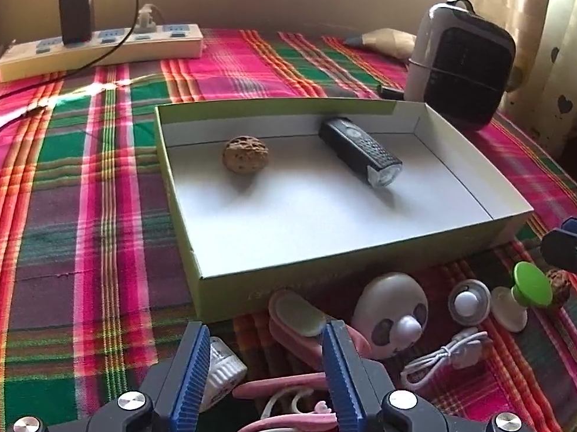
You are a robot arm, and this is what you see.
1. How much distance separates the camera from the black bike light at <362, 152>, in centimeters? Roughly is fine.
I'd say 24 centimeters.
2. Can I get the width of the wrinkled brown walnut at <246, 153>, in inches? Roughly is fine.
About 1 inch across.
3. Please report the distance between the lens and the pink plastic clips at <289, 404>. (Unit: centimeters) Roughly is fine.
Approximately 13 centimeters.
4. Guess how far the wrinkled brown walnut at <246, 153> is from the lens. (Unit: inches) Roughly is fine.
Looks like 9 inches.
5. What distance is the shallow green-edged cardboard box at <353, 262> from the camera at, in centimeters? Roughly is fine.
Looks like 16 centimeters.
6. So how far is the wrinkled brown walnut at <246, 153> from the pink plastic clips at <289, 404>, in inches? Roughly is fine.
Somewhere around 6 inches.
